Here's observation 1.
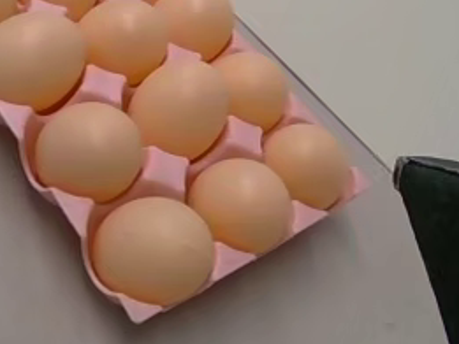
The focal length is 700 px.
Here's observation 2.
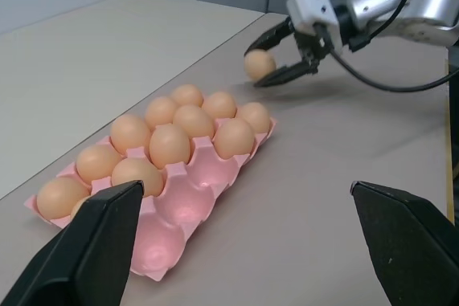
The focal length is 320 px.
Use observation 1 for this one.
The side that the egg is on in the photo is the left.
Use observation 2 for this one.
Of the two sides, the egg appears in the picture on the left.
